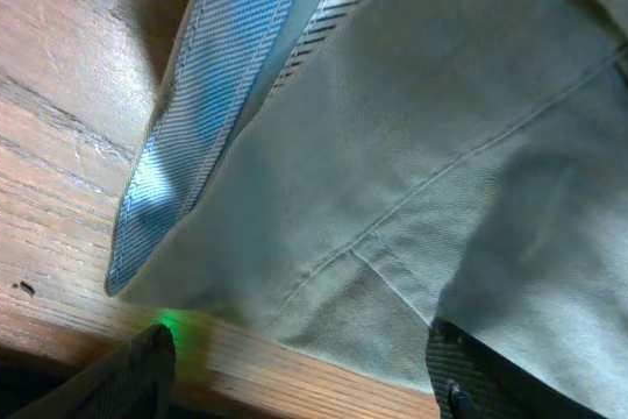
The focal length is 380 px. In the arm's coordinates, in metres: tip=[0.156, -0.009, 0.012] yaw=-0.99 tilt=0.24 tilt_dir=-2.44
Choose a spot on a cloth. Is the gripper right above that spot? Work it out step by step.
Cloth: at (440, 180)
Going straight down, the gripper lands at: (296, 289)
Error right in the picture ≈ 0.033 m
Error up in the picture ≈ 0.037 m
Picture right, in the arm's axes = (cos(yaw), sin(yaw)) = (cos(-0.99), sin(-0.99)) = (0.549, -0.836)
Picture up, in the arm's axes = (-sin(yaw), cos(yaw)) = (0.836, 0.549)
Move = error right × picture right + error up × picture up = 0.033 × (0.549, -0.836) + 0.037 × (0.836, 0.549) = (0.049, -0.007) m
Goal = tip + move = (0.156, -0.009) + (0.049, -0.007) = (0.205, -0.016) m
Length of the move = √(0.049² + (-0.007)²) = 0.049 m
Lined up (within 0.02 m)? 0.049 ≥ 0.02, so no
